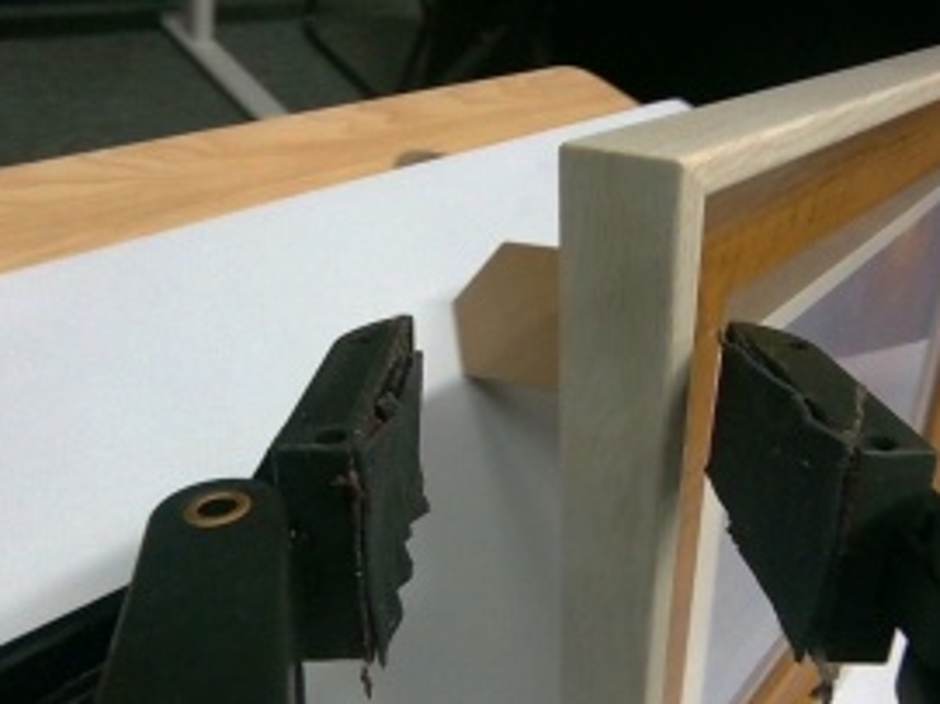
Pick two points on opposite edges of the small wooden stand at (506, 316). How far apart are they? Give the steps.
Physical size ≈ 6.2 cm
Opposite edges: (506, 244), (506, 383)
Apparent size = 383 − 244 = 139 px
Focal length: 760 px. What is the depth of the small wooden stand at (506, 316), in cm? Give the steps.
Depth = focal length × physical size ÷ apparent size = 760 × 6.2 ÷ 139 = 33.9 cm
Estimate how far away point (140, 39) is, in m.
1.687
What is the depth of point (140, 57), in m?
1.635
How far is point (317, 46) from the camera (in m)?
1.899
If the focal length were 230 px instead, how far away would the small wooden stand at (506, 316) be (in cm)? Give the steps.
Depth = focal length × physical size ÷ apparent size = 230 × 6.2 ÷ 139 = 10.3 cm
